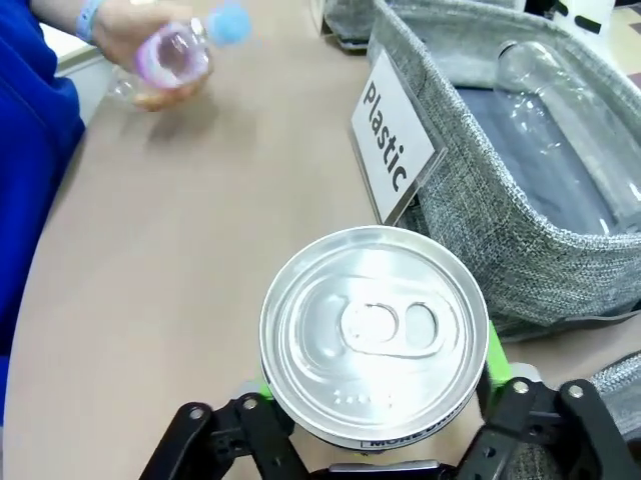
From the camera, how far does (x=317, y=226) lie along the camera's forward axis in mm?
254

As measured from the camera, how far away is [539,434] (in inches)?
3.25

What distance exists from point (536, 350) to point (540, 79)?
0.974 feet

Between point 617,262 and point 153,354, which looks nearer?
point 617,262

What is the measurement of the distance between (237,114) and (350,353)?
303 mm

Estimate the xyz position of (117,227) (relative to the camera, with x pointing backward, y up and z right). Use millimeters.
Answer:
(-266, 15, -167)

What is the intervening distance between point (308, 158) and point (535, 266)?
8.02 inches

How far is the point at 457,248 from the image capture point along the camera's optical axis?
171 mm

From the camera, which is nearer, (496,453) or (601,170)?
(496,453)

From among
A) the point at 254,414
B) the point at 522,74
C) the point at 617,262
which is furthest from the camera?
the point at 522,74

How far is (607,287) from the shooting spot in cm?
13.5

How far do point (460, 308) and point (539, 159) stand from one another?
259mm

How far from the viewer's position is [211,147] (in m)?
0.307

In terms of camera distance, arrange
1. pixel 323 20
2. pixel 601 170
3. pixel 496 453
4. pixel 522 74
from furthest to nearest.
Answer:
pixel 323 20 → pixel 522 74 → pixel 601 170 → pixel 496 453

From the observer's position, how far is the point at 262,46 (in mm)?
409

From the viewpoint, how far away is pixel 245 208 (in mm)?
267

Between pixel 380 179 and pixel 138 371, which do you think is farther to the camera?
pixel 380 179

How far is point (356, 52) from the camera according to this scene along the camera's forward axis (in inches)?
15.20

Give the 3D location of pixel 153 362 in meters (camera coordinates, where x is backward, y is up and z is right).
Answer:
(-0.206, -0.074, -0.106)

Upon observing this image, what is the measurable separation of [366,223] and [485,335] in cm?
17.4

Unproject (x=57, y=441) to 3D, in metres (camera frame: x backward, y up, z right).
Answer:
(-0.173, -0.133, -0.179)

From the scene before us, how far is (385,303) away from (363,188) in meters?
0.190

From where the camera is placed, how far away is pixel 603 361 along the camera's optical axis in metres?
0.185
